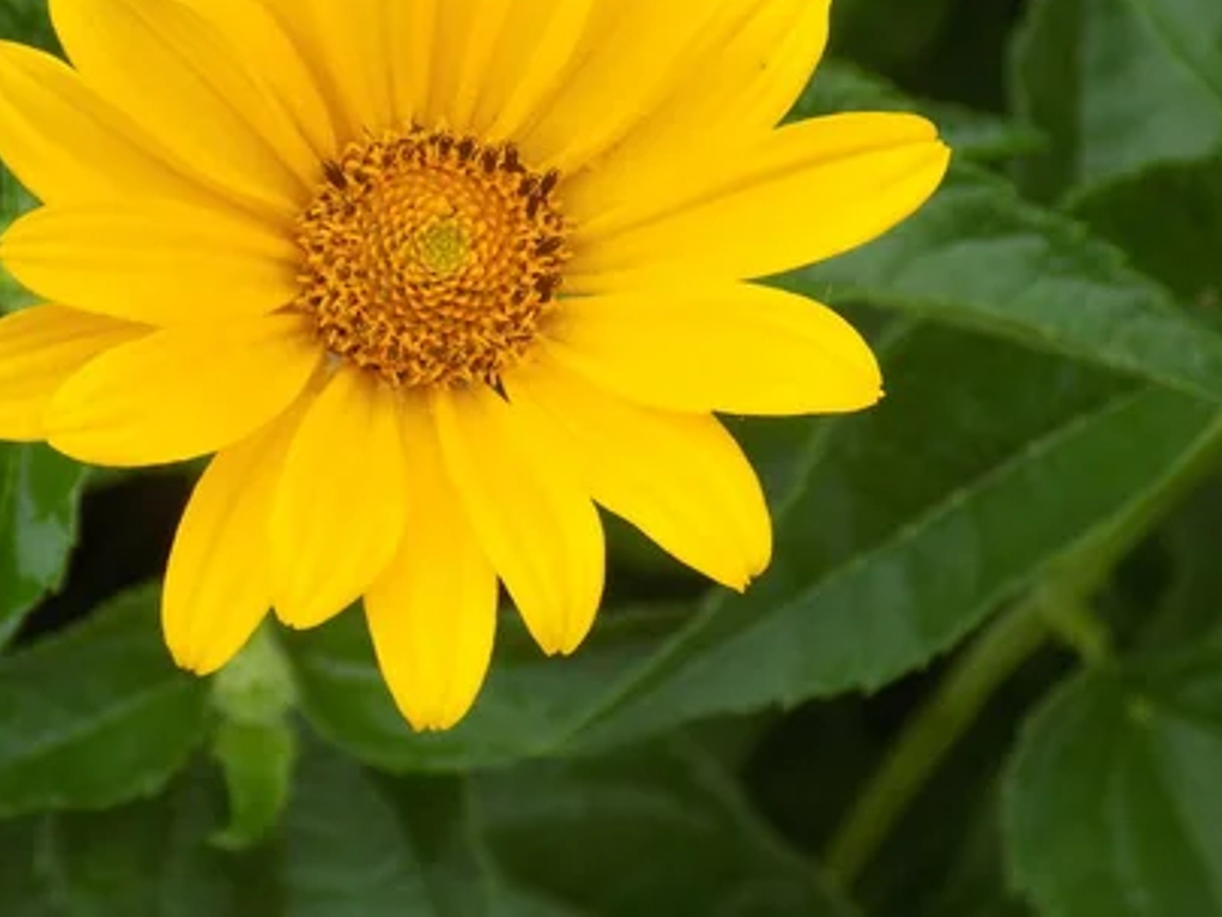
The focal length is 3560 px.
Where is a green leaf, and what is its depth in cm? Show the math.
Location: (911, 576)
Endpoints: (591, 746), (1214, 413)
Size in the image = √((1214 − 591)² + (746 − 413)²) = 706 px
Physical size ≈ 5.0 cm
Depth = focal length × physical size ÷ size in the image = 3560 × 5.0 ÷ 706 = 25.2 cm
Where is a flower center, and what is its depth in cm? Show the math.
Location: (431, 255)
Endpoints: (300, 282), (567, 231)
Size in the image = √((567 − 300)² + (282 − 231)²) = 272 px
Physical size ≈ 1.8 cm
Depth = focal length × physical size ÷ size in the image = 3560 × 1.8 ÷ 272 = 23.6 cm
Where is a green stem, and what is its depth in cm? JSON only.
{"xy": [1014, 649], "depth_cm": 28.7}
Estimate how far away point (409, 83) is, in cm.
23.7
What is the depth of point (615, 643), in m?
0.26
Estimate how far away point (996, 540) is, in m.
0.25
